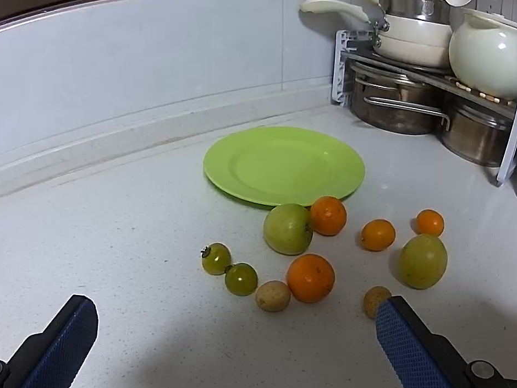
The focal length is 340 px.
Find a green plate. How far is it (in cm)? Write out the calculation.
Position in the image: (263, 164)
Endpoints: (204, 166), (364, 166)
Size in pixels = 364 - 204 = 160 px
Real size: about 22.0 cm
Distance = focal length * real size / size in pixels = 340 * 22.0 / 160 = 46.8 cm
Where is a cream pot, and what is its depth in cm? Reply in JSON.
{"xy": [489, 53], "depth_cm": 36.1}
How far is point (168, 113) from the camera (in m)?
0.549
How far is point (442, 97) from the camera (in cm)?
53.9
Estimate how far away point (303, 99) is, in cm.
66.3
